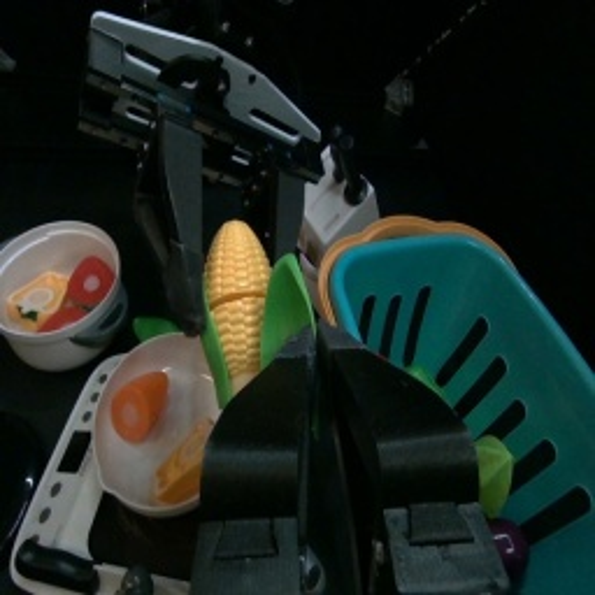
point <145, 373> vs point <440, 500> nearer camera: point <440, 500>
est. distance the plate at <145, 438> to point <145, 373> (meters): 0.04
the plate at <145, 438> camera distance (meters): 0.28
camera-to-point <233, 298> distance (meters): 0.16
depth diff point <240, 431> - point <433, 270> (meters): -0.26
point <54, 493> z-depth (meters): 0.26
